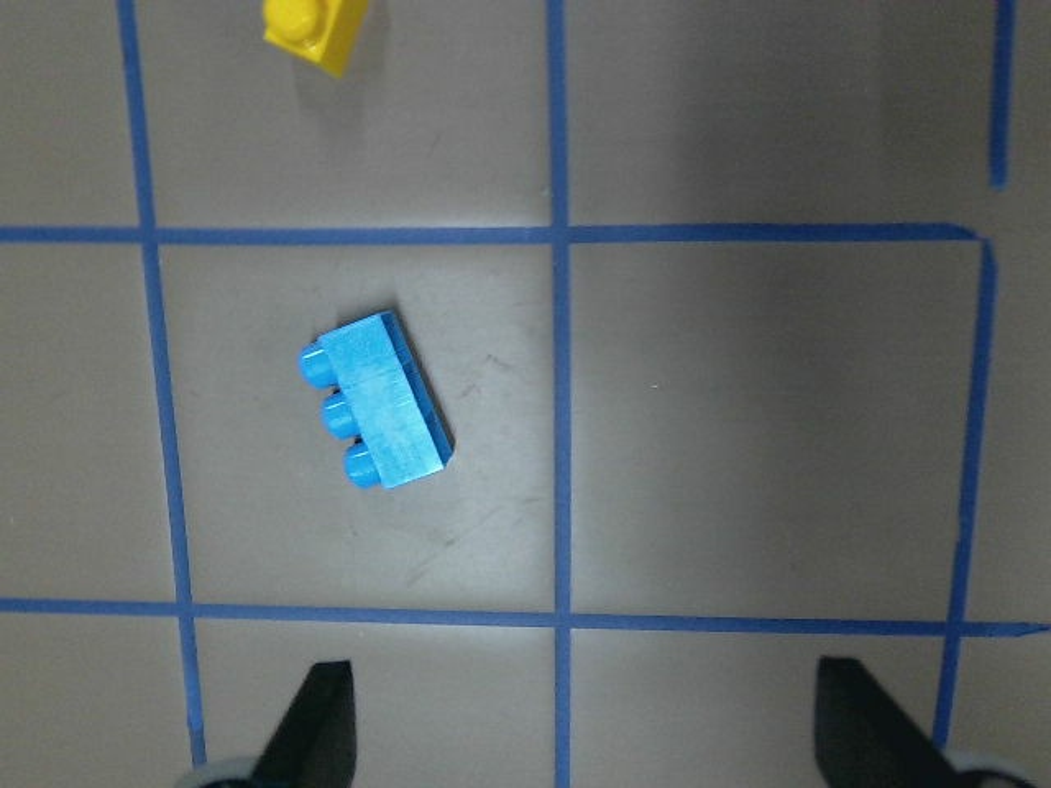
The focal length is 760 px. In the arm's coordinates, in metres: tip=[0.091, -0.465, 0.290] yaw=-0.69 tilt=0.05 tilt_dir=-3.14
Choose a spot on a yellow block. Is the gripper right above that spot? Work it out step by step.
Yellow block: pixel (316, 32)
Where the gripper would land: (574, 420)
Gap right in the picture ≈ -0.126 m
Gap up in the picture ≈ 0.210 m
Picture right, in the arm's axes = (cos(yaw), sin(yaw)) = (cos(-0.69), sin(-0.69)) = (0.771, -0.637)
Picture up, in the arm's axes = (-sin(yaw), cos(yaw)) = (0.637, 0.771)
Move = gap right × picture right + gap up × picture up = -0.126 × (0.771, -0.637) + 0.210 × (0.637, 0.771) = (0.037, 0.242) m
New position = tip + move = (0.091, -0.465) + (0.037, 0.242) = (0.128, -0.223) m
Distance to move = √(0.037² + 0.242²) = 0.245 m
Lined up (within 0.02 m)? 0.245 ≥ 0.02, so no
